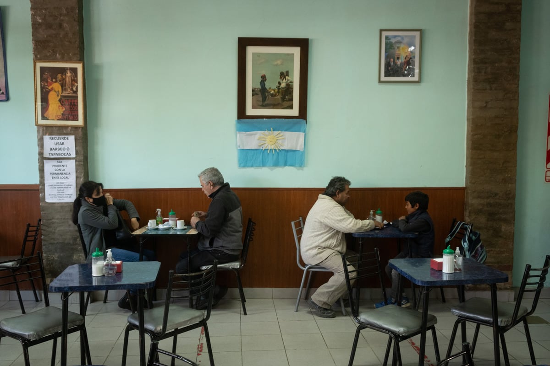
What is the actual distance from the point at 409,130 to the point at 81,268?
3.55 meters

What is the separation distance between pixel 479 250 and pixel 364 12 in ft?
8.96

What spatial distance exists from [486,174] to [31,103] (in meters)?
4.92

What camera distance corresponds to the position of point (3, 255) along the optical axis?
16.1 feet

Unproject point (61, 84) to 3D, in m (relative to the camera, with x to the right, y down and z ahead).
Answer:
(-2.18, -1.01, 4.62)

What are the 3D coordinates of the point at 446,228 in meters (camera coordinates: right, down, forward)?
(1.89, 0.50, 4.99)

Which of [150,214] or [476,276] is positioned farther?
[150,214]

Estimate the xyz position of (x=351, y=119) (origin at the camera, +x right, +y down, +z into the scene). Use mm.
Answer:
(835, -690, 4918)

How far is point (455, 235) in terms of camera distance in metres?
4.73

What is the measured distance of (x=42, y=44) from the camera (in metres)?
4.57

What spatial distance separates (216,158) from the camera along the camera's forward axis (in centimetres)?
490

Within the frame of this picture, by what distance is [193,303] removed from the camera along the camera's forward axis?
4.59 metres

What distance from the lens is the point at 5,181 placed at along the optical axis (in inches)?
192

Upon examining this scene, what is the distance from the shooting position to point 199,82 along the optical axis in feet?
15.9

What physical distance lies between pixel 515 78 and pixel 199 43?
132 inches

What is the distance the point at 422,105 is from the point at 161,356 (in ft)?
11.8

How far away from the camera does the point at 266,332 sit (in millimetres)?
4020

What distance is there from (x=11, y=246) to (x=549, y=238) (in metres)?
5.92

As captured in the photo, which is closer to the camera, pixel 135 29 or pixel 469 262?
pixel 469 262

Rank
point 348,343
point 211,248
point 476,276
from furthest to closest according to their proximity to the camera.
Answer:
1. point 211,248
2. point 348,343
3. point 476,276

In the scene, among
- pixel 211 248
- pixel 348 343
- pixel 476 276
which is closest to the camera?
pixel 476 276

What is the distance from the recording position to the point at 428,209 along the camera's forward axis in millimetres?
4992

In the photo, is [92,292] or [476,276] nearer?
[476,276]
